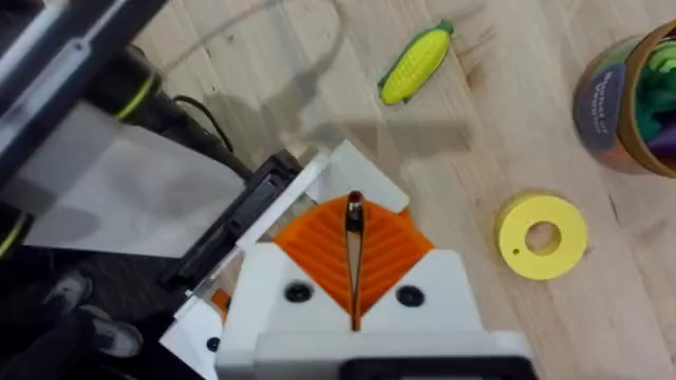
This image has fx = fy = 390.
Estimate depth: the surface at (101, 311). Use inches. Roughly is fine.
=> 44 in
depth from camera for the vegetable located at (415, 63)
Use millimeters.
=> 360 mm
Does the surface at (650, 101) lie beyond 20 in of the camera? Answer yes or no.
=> No
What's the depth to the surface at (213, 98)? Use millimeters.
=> 402 mm
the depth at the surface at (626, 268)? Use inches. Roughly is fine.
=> 16 in
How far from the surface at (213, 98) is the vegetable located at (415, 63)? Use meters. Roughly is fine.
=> 0.21 m
